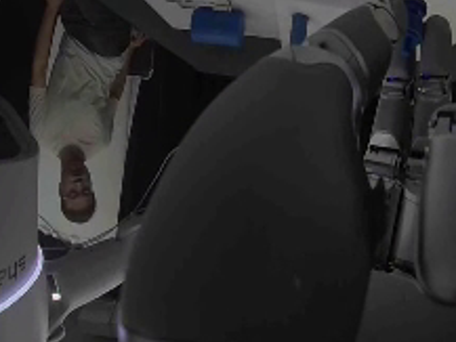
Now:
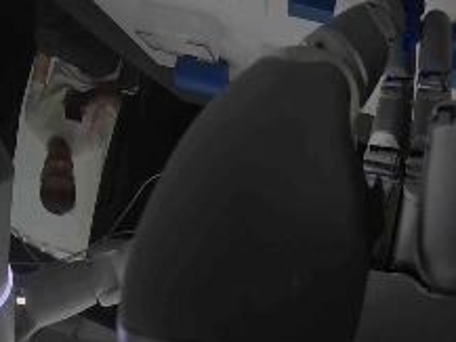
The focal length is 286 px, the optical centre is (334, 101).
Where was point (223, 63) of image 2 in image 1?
[238, 13]
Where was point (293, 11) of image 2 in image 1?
out of view
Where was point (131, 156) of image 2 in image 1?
[152, 139]
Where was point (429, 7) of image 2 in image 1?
out of view
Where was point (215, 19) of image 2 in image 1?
out of view
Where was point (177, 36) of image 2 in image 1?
out of view
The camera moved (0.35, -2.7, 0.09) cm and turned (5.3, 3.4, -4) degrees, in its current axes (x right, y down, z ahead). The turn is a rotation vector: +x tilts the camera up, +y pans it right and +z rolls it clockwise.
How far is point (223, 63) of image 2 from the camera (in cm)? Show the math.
Same point in image 1: (238, 13)
Lens distortion: too large to triangulate
Estimated depth ≈ 30.8 cm
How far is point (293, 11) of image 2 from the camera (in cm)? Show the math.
Same point in image 1: out of view, so can't triangulate
Estimated depth ≈ 12.8 cm
